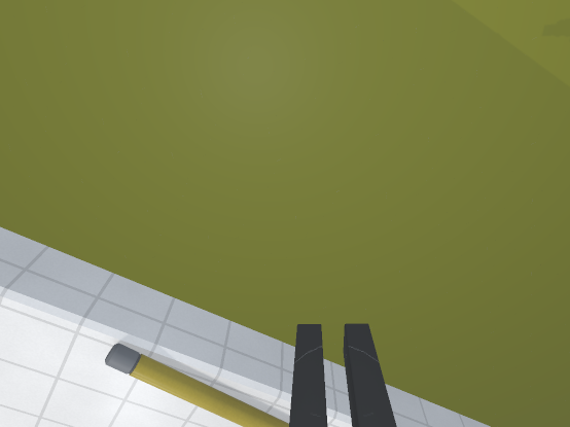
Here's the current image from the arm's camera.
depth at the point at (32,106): 39 inches
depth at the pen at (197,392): 6 inches
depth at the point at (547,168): 41 inches
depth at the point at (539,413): 60 inches
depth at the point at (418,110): 39 inches
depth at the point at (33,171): 42 inches
